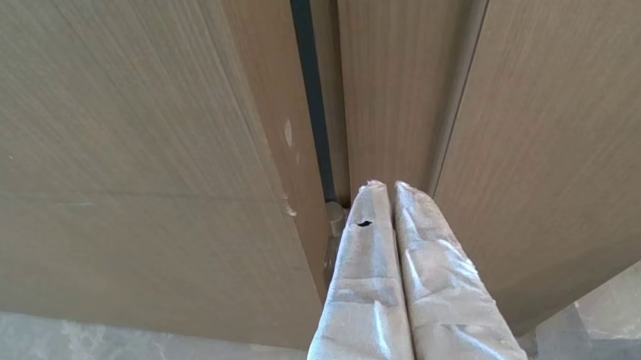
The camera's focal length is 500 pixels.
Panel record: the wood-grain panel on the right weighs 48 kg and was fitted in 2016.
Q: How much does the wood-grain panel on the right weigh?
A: The wood-grain panel on the right weighs 48 kg.
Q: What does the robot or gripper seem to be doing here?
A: It seems to be reaching towards the edge of a cabinet-like door, perhaps to open or close it.
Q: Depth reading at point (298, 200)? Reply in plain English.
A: Approximately 28cm.
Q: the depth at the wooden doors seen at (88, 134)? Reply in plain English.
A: It's about 22cm away.
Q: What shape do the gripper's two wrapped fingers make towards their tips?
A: Tapered, like a narrow wedge
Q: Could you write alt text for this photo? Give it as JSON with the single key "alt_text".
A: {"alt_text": "Two silvery wrapped gripper fingers pointing at a gap between brown wood-grain panels"}
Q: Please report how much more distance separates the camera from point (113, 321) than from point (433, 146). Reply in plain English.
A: It's 36cm deeper.
